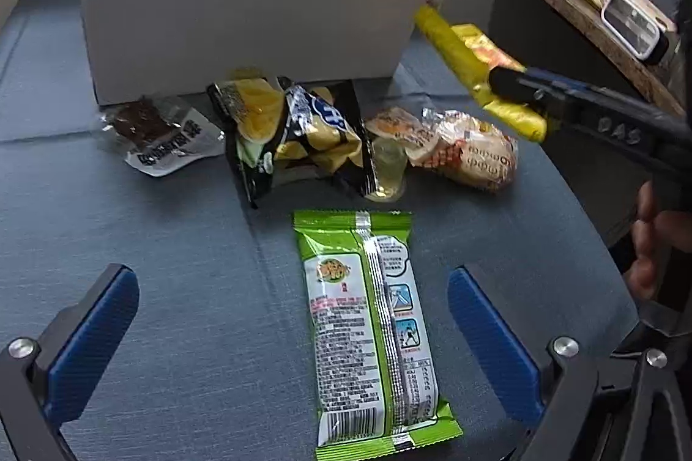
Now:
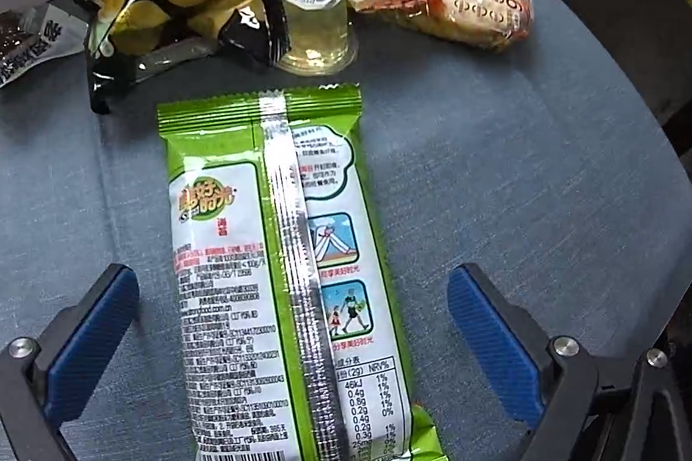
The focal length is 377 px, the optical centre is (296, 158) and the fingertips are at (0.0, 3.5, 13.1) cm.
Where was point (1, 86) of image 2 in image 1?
[165, 170]
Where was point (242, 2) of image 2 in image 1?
[351, 153]
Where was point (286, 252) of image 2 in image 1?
[377, 302]
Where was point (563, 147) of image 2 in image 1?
[527, 257]
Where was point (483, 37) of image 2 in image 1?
[482, 183]
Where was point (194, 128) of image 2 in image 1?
[316, 227]
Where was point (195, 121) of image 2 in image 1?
[317, 223]
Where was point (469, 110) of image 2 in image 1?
[469, 232]
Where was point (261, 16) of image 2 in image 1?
[360, 163]
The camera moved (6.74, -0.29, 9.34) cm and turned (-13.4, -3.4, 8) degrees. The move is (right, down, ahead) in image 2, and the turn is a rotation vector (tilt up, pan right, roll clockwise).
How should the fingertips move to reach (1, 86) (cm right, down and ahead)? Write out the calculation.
Same point in image 1: (165, 170)
Lens distortion: too large to triangulate
Estimated depth ~ 14.7 cm
Right of the camera ~ -15.1 cm
Down from the camera ~ -3.7 cm
From the fingertips = (right, down, depth) - fingertips = (-15.1, -3.7, 14.7) - (0.0, 3.5, 13.1) = (-15.1, -7.2, 1.6) cm
Would the fingertips close on that exact spot? no
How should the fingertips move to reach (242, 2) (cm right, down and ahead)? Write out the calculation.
Same point in image 1: (351, 153)
Lens distortion: small
Corrected for the turn = (351, 153) rotated by (13.4, 3.4, -8) degrees = (369, 53)
Disparity in x = 369 - 242 = 127 px
Pixels from centre = 369 - 296 = 73 px
Depth = (focal length * move right - pixels from centre * move ahead) / disparity = (377 * 6.74 - 73 * 9.34) / 127 = (2540.98 - 681.82) / 127 = 1859.16 / 127 = 14.6 cm
Right of the camera ~ -2.2 cm
Down from the camera ~ -6.5 cm
From the fingertips = (right, down, depth) - fingertips = (-2.2, -6.5, 14.6) - (0.0, 3.5, 13.1) = (-2.2, -10.0, 1.5) cm
Would the fingertips close on that exact spot? no
